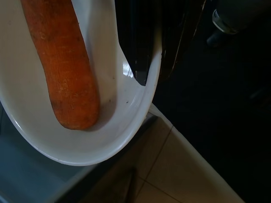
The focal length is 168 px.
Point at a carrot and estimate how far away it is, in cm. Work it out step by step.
Position in the image: (63, 68)
Endpoints: (43, 67), (87, 54)
Apparent size = √((87 - 43)² + (67 - 54)²) = 46 px
Real size ≈ 3.2 cm
Depth = focal length · real size / apparent size = 168 · 3.2 / 46 = 11.7 cm
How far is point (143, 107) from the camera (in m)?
0.075
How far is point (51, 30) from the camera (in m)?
0.107
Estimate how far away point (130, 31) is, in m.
0.062
